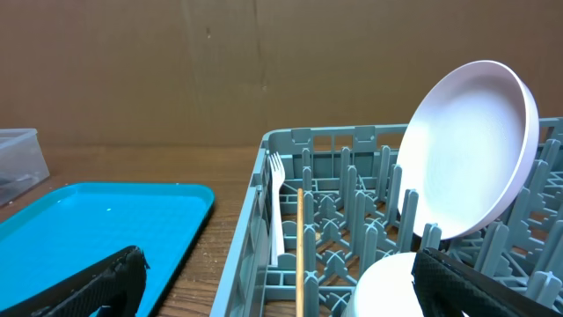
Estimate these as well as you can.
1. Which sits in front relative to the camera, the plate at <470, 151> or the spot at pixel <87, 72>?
That would be the plate at <470, 151>.
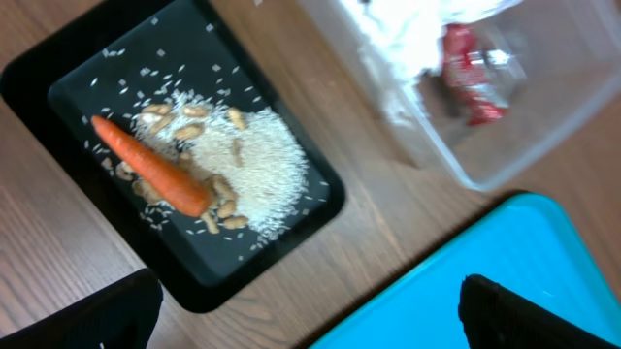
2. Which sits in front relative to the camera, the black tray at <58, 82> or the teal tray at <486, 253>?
That would be the black tray.
